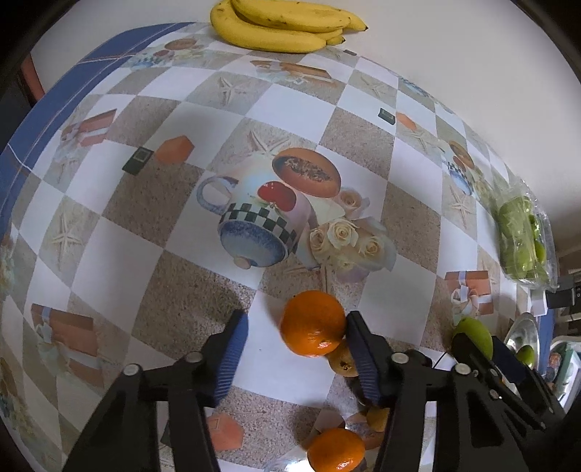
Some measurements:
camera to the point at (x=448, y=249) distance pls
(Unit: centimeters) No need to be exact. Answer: 17cm
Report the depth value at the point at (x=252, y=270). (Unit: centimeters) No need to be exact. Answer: 14cm
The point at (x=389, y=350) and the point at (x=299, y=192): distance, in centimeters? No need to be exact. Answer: 12cm
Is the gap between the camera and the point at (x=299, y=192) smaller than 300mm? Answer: Yes
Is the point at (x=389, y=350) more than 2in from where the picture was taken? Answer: Yes
